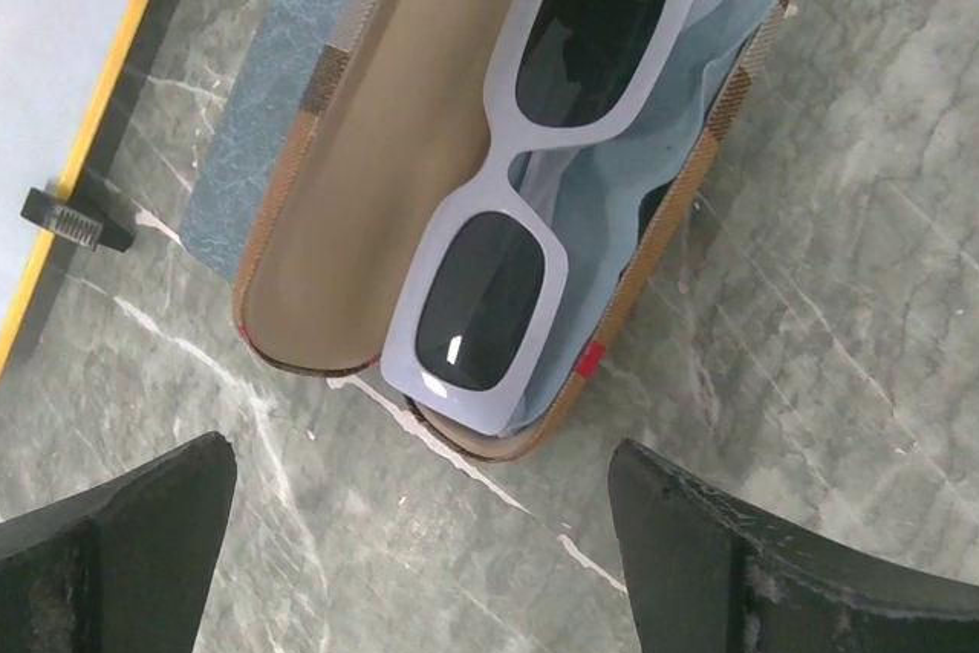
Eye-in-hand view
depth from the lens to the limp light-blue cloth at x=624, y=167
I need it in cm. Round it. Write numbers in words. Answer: Seventeen centimetres.
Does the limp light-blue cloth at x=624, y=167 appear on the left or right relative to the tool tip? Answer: Right.
